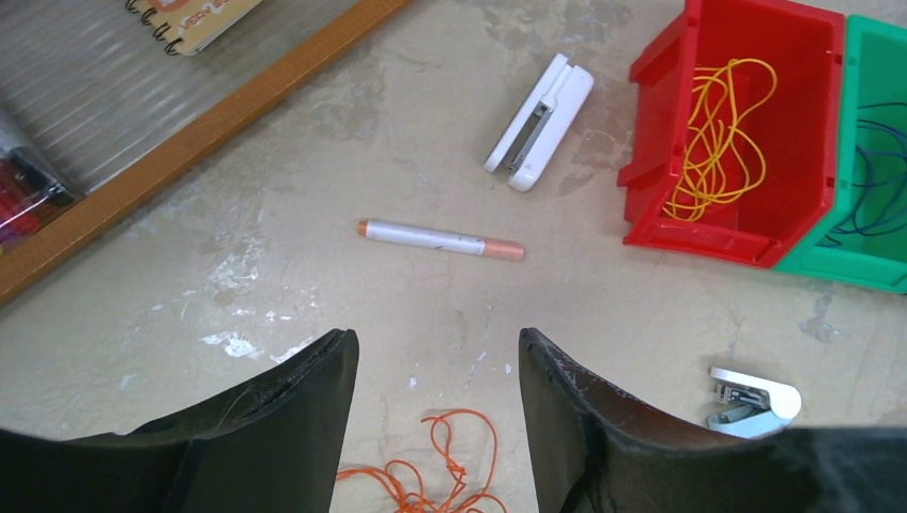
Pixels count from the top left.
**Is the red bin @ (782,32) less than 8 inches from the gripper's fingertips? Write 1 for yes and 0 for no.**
0

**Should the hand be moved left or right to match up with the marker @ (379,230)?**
My answer: left.

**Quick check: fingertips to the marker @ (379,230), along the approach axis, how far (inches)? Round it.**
Looks like 6 inches.

